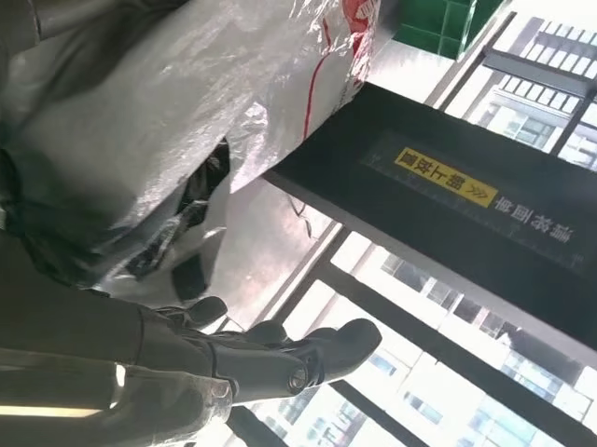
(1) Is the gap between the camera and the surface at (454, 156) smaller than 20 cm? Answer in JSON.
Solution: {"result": false}
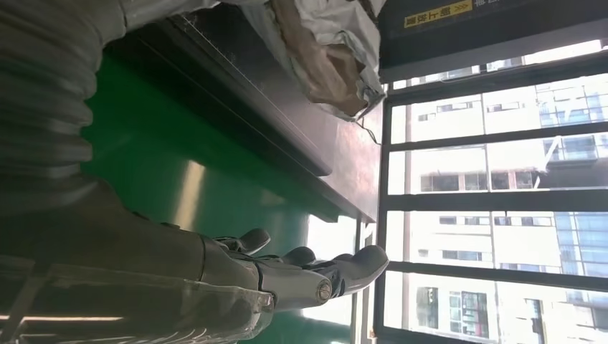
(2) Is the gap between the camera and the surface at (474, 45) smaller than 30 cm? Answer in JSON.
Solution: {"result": false}
